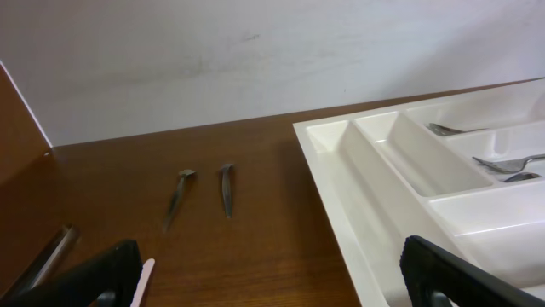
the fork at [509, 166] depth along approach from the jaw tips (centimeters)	24.5
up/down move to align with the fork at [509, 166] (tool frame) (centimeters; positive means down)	10.0
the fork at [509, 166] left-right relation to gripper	right
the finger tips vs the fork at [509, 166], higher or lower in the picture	lower
